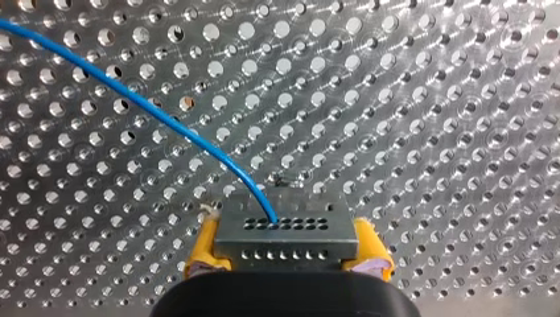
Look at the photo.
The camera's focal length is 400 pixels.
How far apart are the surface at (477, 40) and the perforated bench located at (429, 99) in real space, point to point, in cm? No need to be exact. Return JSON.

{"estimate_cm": 4}

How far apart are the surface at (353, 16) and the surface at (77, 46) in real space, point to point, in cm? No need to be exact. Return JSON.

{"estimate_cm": 16}

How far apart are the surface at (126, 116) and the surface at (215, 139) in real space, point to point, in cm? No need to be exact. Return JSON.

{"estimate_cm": 6}

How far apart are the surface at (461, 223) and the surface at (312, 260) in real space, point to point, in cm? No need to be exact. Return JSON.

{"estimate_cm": 19}

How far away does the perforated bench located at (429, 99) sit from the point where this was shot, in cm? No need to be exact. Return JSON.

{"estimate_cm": 24}

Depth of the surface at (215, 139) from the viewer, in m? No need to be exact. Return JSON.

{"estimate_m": 0.25}

